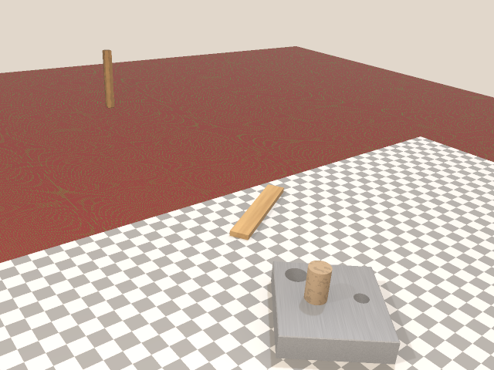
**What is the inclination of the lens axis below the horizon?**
25 deg

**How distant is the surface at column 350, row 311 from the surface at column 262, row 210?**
140 mm

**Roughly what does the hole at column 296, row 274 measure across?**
14 mm

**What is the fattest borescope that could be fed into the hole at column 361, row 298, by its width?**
9 mm

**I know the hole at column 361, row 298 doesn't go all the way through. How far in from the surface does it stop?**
5 mm

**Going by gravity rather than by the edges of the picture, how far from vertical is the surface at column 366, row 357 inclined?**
0 deg

